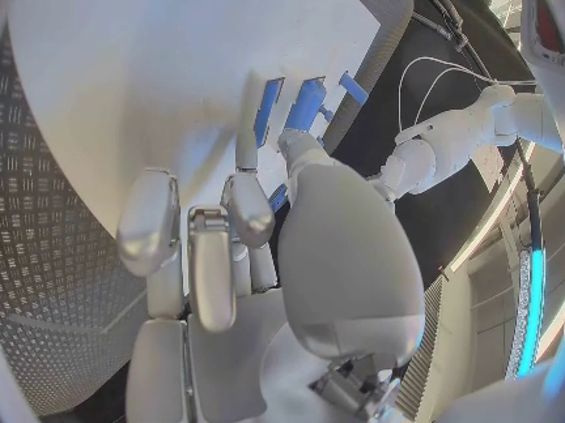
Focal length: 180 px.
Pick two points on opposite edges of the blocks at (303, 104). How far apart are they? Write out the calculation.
Actual size ≈ 2.1 cm
Endpoints: (295, 101), (318, 112)
Apparent size = √((318 - 295)² + (112 - 101)²) = 25 px
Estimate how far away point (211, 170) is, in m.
0.14
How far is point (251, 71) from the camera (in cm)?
10.3
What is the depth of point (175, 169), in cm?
10.4
